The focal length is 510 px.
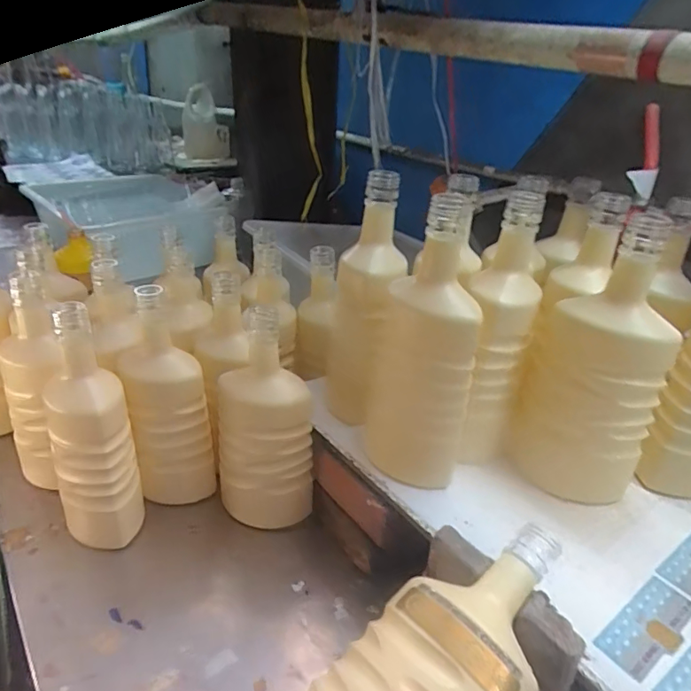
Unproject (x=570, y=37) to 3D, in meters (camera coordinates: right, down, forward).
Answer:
(0.231, -0.317, 0.526)

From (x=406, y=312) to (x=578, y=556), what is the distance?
249 millimetres

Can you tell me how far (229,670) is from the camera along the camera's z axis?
1.452ft

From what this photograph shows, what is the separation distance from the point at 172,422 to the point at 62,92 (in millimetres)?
989

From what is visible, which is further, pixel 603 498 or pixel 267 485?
pixel 267 485

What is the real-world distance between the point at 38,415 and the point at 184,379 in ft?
0.541

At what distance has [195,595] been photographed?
1.661ft

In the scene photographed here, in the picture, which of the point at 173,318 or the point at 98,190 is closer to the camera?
the point at 173,318

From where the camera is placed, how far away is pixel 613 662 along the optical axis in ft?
1.135

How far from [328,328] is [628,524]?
0.380 m

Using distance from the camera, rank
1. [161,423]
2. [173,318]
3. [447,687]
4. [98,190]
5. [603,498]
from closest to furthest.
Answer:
[447,687] < [603,498] < [161,423] < [173,318] < [98,190]

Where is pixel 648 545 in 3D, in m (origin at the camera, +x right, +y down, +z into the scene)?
(0.263, 0.174, 0.444)

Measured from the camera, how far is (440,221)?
43.0cm

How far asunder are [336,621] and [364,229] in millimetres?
388

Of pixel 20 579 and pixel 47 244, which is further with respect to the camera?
pixel 47 244

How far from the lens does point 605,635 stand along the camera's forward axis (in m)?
0.361

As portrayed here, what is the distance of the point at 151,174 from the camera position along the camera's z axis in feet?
4.124

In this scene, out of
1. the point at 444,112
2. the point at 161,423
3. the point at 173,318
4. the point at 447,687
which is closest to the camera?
the point at 447,687

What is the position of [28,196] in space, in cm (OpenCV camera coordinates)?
(-65.5, -30.9, 105.7)

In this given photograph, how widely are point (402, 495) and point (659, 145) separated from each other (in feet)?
2.266

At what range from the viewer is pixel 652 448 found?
0.499 meters

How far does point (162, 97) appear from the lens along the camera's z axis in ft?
3.850

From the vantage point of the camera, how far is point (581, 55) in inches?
20.86
